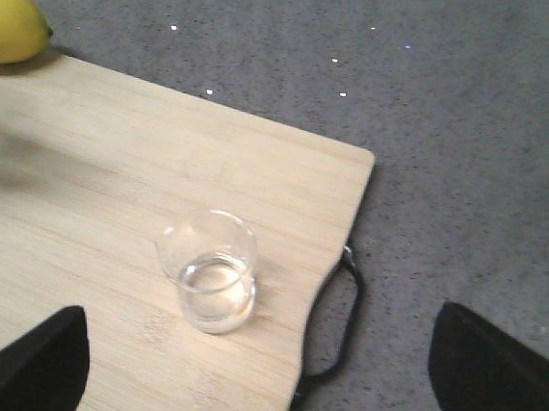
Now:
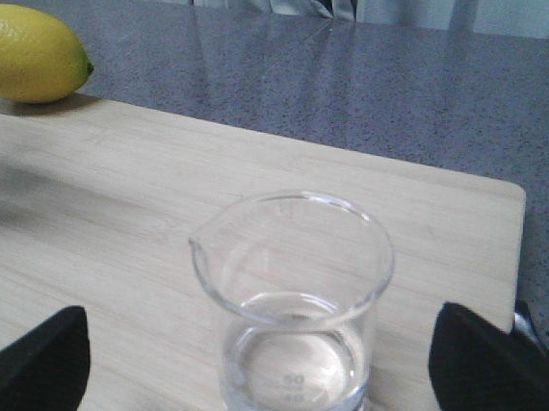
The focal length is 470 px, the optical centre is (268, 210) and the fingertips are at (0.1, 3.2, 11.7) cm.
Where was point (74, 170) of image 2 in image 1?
[58, 137]
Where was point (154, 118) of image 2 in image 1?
[110, 80]
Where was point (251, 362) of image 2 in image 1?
[194, 286]
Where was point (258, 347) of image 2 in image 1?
[197, 277]
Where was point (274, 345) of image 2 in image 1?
[205, 275]
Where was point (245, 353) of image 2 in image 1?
[190, 282]
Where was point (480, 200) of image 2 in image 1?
[343, 166]
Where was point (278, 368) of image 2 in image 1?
[207, 288]
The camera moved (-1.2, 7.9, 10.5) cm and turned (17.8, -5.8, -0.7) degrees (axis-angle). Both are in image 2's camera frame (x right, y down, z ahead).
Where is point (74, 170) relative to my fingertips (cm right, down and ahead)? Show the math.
Same point in image 1: (58, 137)
Lens distortion: small
Corrected for the turn = (58, 137) rotated by (-17.8, 5.8, 0.7) degrees = (113, 282)
Shift in y = 282 - 170 = 112 px
Pixels from centre = 282 - 210 = 72 px
Depth = (focal length · move down - pixels from centre · move ahead) / shift = (470 · 7.9 - 72 · 10.5) / 112 = (3713 - 756) / 112 = 2957 / 112 = 26.4 cm
Right of the camera ≈ -10.7 cm
Down from the camera ≈ -2.2 cm
Offset = (right, down, depth) - fingertips = (-10.7, -2.2, 26.4) - (0.1, 3.2, 11.7) = (-10.8, -5.4, 14.7) cm
Between the fingers? no
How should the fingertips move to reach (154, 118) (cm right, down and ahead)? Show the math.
Same point in image 1: (110, 80)
Lens distortion: small
Corrected for the turn = (110, 80) rotated by (-17.8, 5.8, 0.7) degrees = (167, 229)
Shift in y = 229 - 118 = 111 px
Pixels from centre = 229 - 210 = 19 px
Depth = (focal length · move down - pixels from centre · move ahead) / shift = (470 · 7.9 - 19 · 10.5) / 111 = (3713 - 199.5) / 111 = 3513.5 / 111 = 31.7 cm
Right of the camera = (x - centre x) · depth / focal length = (154 - 268) · 31.7 / 470 = -7.7 cm
Down from the camera = (y - centre y) · depth / focal length = (118 - 210) · 31.7 / 470 = -6.2 cm
Offset = (right, down, depth) - fingertips = (-7.7, -6.2, 31.7) - (0.1, 3.2, 11.7) = (-7.8, -9.4, 20.0) cm
Between the fingers? no
